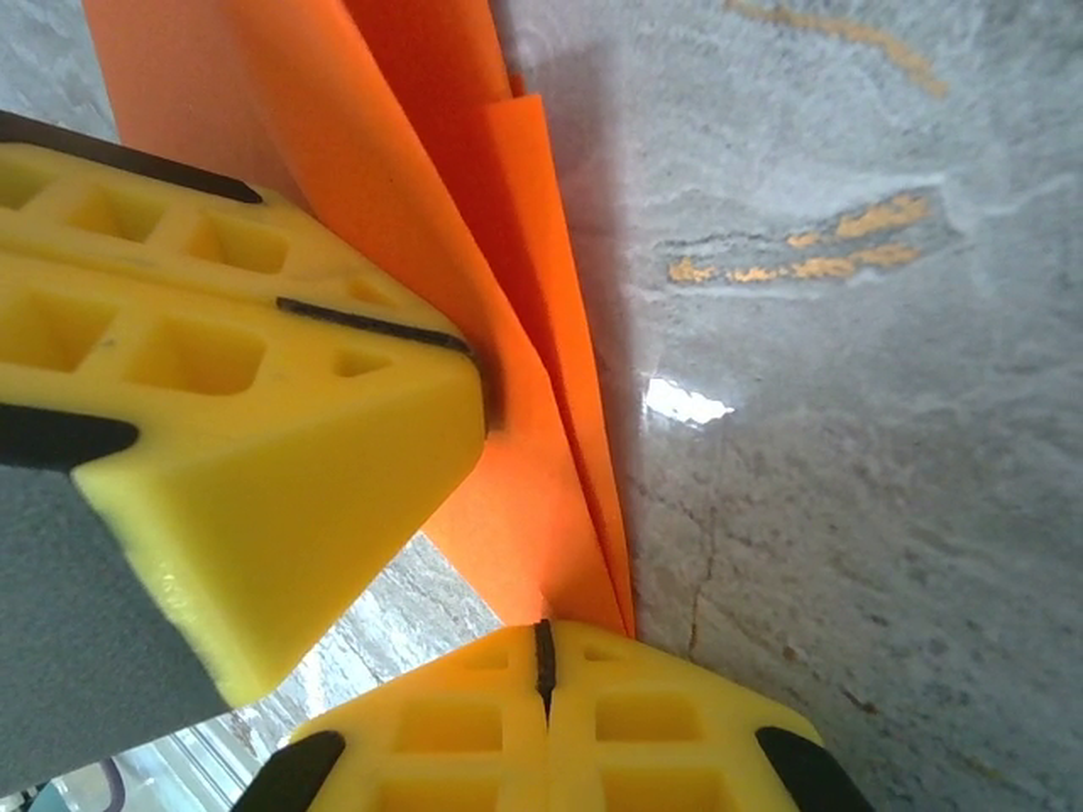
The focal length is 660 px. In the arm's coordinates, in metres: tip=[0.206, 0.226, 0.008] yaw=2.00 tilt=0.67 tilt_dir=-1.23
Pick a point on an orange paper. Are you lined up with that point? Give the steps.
Orange paper: pixel (393, 117)
Spot straight below the gripper: (560, 648)
Error right in the picture ≈ -0.014 m
Error up in the picture ≈ 0.070 m
Picture right, in the arm's axes = (cos(yaw), sin(yaw)) = (cos(2.00), sin(2.00)) = (-0.416, 0.909)
Picture up, in the arm's axes = (-sin(yaw), cos(yaw)) = (-0.909, -0.416)
Move = error right · picture right + error up · picture up = -0.014 · (-0.416, 0.909) + 0.070 · (-0.909, -0.416) = (-0.058, -0.042) m
Goal = tip + move = (0.206, 0.226) + (-0.058, -0.042) = (0.148, 0.184) m
Distance to move = √((-0.058)² + (-0.042)²) = 0.072 m
Lined up (within 0.02 m)? 0.072 ≥ 0.02, so no
